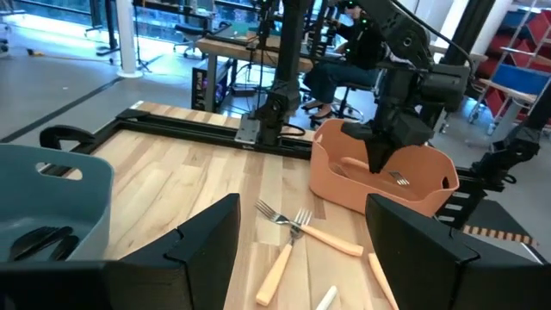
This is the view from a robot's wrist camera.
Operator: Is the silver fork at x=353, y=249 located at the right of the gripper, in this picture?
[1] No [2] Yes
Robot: [2] Yes
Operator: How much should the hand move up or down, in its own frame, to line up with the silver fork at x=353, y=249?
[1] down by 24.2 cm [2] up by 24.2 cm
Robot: [1] down by 24.2 cm
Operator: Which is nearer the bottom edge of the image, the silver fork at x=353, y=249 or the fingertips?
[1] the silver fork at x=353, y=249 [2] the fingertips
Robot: [1] the silver fork at x=353, y=249
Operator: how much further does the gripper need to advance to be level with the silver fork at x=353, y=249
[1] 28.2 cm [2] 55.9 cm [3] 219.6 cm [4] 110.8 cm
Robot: [1] 28.2 cm
